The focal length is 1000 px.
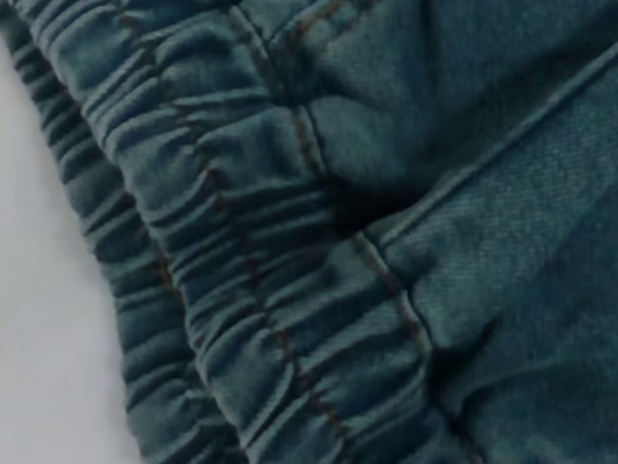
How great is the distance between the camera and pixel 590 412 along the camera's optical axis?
0.205 metres

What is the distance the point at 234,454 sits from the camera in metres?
0.211

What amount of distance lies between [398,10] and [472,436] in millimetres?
89

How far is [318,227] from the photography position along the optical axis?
0.669ft

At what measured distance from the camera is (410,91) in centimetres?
20.8

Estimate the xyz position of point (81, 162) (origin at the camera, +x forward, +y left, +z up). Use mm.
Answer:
(215, 49, 15)

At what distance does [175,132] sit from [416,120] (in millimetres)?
50

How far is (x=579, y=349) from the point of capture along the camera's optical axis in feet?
0.673

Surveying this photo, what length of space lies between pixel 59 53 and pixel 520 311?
0.354 feet

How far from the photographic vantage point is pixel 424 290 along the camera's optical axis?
19.5 cm

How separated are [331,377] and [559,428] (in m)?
0.048

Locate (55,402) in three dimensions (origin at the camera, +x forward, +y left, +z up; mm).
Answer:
(221, 56, -38)

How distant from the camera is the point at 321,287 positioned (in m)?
0.197

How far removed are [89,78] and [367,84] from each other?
0.057 m

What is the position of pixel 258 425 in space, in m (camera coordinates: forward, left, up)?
(0.195, 0.010, -0.038)

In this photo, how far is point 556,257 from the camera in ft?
0.669

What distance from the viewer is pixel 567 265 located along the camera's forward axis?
0.205 metres

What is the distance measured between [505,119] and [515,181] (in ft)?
0.048
